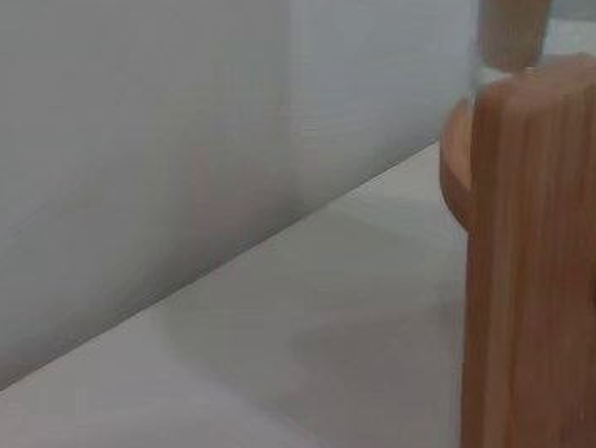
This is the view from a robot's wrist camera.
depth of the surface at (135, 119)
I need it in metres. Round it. 0.38 m
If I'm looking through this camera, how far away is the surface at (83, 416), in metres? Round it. 0.34 m
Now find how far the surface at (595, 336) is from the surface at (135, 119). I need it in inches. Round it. 8 in
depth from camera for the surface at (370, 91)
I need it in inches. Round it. 19 in
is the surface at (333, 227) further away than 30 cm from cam yes
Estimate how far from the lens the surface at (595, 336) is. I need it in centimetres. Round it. 22 cm
